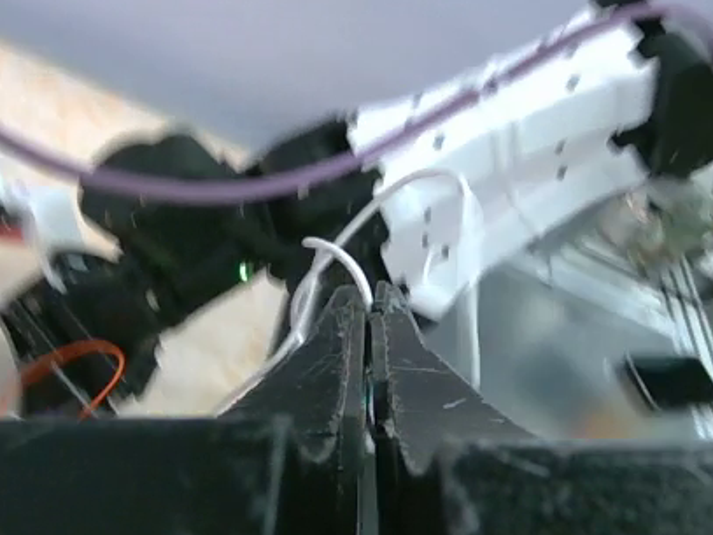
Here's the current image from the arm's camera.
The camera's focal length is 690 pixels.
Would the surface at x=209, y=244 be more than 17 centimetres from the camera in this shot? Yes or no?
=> Yes.
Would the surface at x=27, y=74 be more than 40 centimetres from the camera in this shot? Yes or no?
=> Yes.
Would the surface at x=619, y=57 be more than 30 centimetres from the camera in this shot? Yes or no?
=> Yes.
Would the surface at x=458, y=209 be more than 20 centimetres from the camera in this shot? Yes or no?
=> Yes.
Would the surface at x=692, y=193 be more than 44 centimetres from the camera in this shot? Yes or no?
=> Yes.
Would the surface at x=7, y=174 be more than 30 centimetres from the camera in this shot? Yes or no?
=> Yes.
